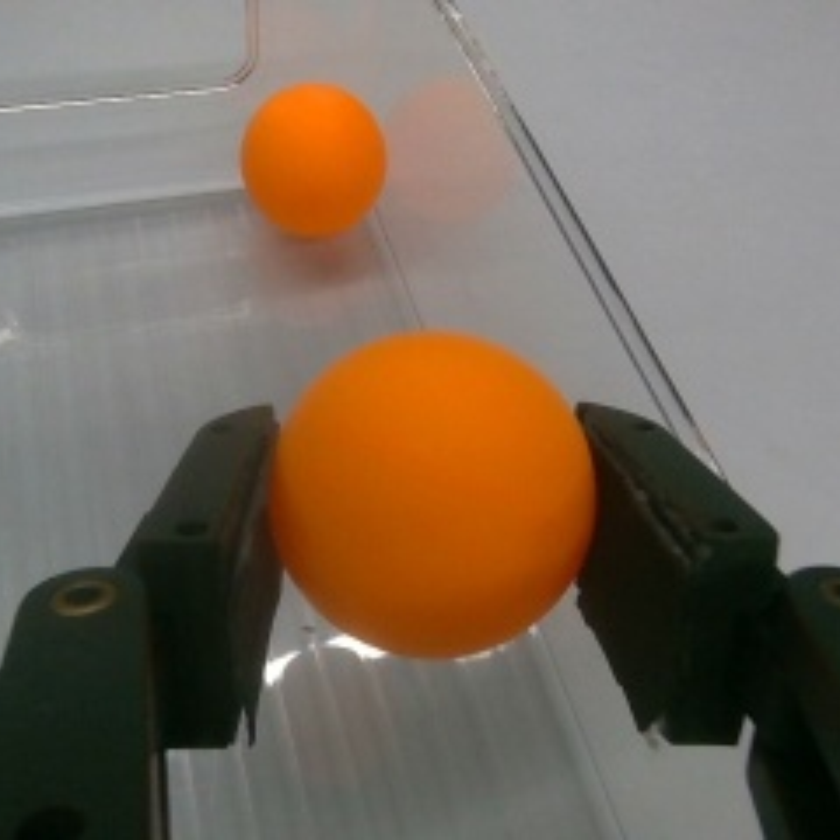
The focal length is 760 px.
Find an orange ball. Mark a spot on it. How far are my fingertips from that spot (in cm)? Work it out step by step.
Where the fingertips would meet: at (415, 470), depth ≈ 11.4 cm
Orange ball: at (309, 141), depth ≈ 19.6 cm
Ahead = object depth - fingertip depth = 19.6 - 11.4 = 8.2 cm
Right of the fingertips ≈ -2.0 cm
Down from the fingertips ≈ -8.0 cm
Total distance = sqrt(ahead^2 + right^2 + down^2) = sqrt(8.2^2 + (-2.0)^2 + (-8.0)^2) = 11.6 cm
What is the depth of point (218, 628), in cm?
7.4
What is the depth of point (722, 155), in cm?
27.1
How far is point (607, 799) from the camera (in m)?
0.159
